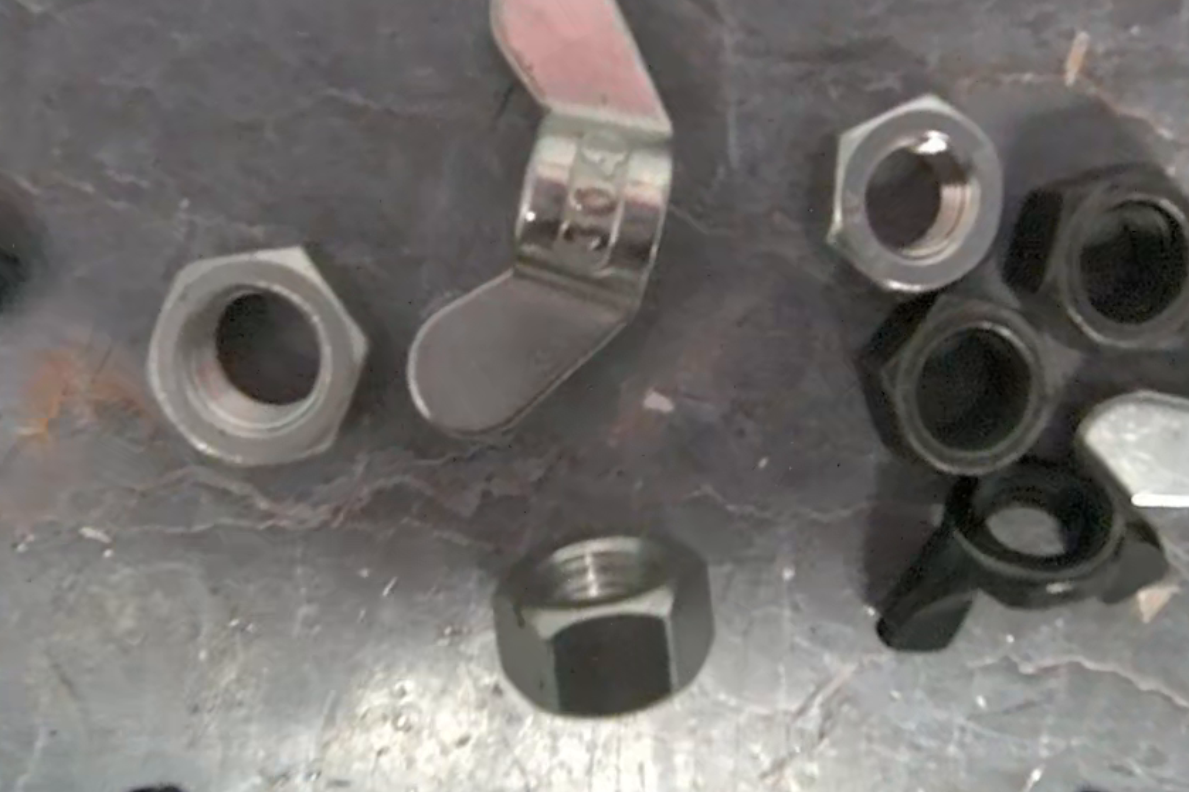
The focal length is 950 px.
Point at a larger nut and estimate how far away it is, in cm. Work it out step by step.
Position in the image: (919, 200)
Edge pixels: (832, 193), (1002, 193)
Span in the image = 1002 - 832 = 170 px
Actual span ≈ 2.1 cm
Depth = focal length * actual span / span in the image = 950 * 2.1 / 170 = 11.7 cm
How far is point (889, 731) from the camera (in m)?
0.134
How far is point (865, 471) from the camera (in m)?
0.130
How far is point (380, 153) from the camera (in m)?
0.120
